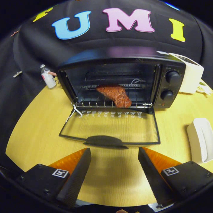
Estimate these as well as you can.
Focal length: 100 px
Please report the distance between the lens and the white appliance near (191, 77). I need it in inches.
approx. 9.9 inches
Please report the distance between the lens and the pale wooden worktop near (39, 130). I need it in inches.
approx. 12.3 inches
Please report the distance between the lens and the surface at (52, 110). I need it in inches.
approx. 14.9 inches
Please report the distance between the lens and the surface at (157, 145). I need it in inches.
approx. 8.2 inches
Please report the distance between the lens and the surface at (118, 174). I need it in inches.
approx. 6.7 inches
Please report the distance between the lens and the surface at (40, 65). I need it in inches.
approx. 24.5 inches
